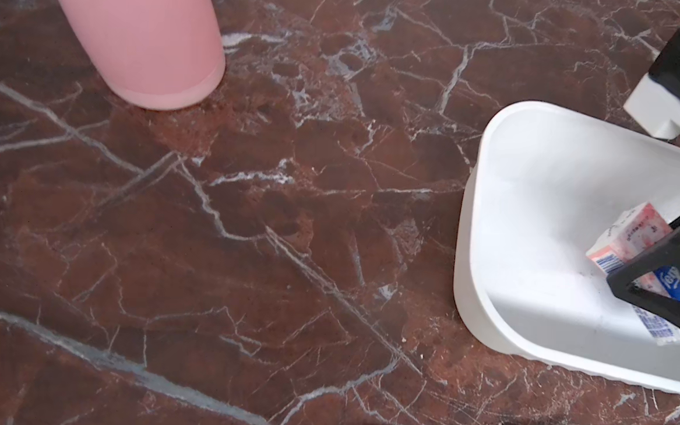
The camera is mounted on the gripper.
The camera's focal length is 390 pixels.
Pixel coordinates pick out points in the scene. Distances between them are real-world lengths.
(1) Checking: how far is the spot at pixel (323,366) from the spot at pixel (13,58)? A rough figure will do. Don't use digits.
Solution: twenty-nine centimetres
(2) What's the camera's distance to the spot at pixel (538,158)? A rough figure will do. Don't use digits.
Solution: twenty-eight centimetres
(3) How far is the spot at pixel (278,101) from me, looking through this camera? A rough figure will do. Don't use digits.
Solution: thirty-two centimetres
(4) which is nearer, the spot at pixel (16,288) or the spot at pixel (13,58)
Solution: the spot at pixel (16,288)
